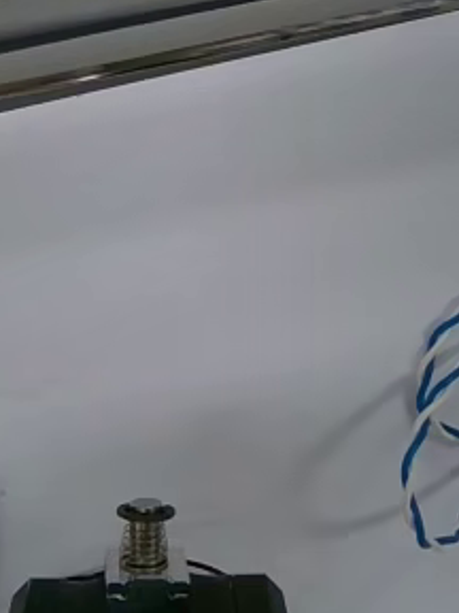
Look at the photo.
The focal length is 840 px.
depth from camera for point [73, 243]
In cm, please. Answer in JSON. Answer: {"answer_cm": 12.5}
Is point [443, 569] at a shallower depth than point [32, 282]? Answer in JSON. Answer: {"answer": false}
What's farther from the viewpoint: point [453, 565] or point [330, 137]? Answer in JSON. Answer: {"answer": "point [453, 565]"}
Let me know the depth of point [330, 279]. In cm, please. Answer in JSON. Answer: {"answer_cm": 13.6}
